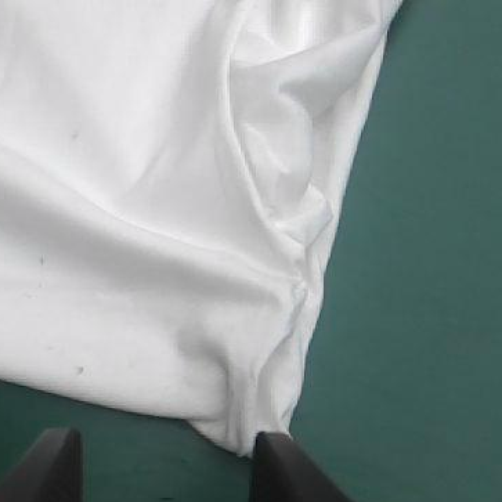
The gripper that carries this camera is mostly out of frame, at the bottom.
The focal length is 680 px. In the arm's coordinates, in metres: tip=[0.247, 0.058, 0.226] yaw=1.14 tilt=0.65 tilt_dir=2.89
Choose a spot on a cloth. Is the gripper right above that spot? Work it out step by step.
Cloth: at (73, 199)
Going straight down, the gripper lands at: (208, 486)
Offset right in the picture ≈ -0.055 m
Offset up in the picture ≈ 0.115 m
Picture right, in the arm's axes = (cos(yaw), sin(yaw)) = (cos(1.14), sin(1.14)) = (0.418, 0.909)
Picture up, in the arm's axes = (-sin(yaw), cos(yaw)) = (-0.909, 0.418)
Move = offset right · picture right + offset up · picture up = -0.055 · (0.418, 0.909) + 0.115 · (-0.909, 0.418) = (-0.128, -0.002) m
Goal = tip + move = (0.247, 0.058) + (-0.128, -0.002) = (0.119, 0.056) m
Distance to move = √((-0.128)² + (-0.002)²) = 0.128 m
Lined up (within 0.02 m)? 0.128 ≥ 0.02, so no
